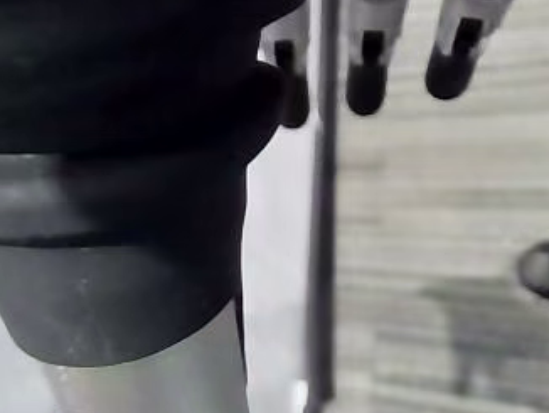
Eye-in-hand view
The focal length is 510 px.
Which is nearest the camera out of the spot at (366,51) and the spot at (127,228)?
the spot at (127,228)
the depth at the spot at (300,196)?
roughly 0.625 m
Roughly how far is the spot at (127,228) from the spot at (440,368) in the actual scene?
roughly 0.585 m
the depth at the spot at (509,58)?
roughly 0.556 m
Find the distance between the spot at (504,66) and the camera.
roughly 0.559 m
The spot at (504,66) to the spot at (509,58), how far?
roughly 0.011 m
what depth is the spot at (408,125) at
roughly 0.619 m
